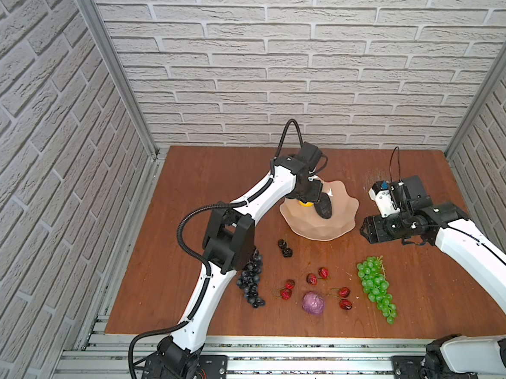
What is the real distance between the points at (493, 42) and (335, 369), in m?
1.04
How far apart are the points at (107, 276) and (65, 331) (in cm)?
19.3
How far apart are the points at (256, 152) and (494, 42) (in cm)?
87.0
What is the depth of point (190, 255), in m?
0.60
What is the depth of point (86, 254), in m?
0.86
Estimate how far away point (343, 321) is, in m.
0.83
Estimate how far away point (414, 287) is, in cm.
89.5
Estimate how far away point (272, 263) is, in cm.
94.1
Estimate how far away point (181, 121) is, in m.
1.17
